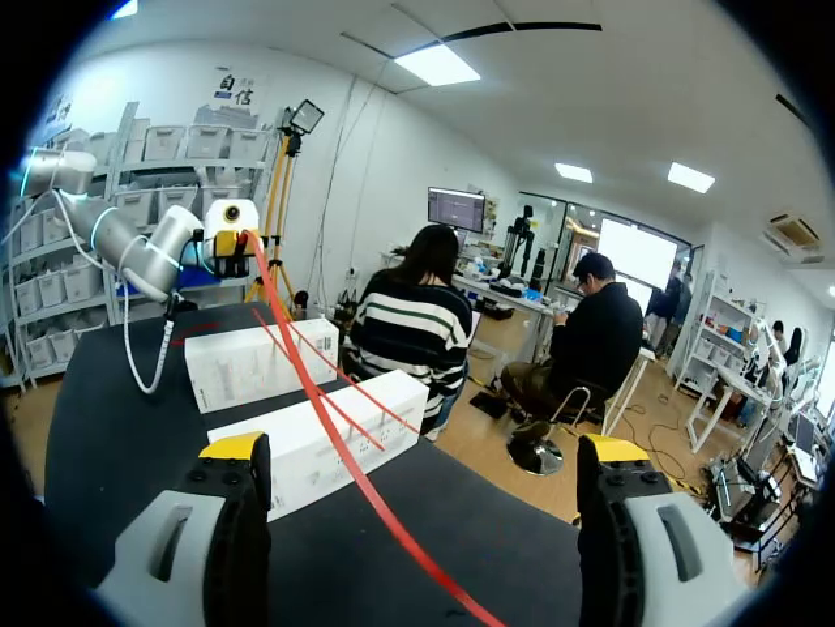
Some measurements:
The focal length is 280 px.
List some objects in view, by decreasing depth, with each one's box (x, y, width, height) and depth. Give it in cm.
computer monitor: [428, 188, 57, 46]; 237.5 cm
yellow tripod: [245, 133, 55, 186]; 181.2 cm
white desk: [453, 276, 99, 98]; 167.4 cm
black stool: [506, 381, 102, 94]; 142.7 cm
white projection screen: [598, 219, 79, 71]; 141.1 cm
white cardboard box: [185, 319, 153, 94]; 33.9 cm
white cardboard box: [207, 371, 221, 150]; 23.5 cm

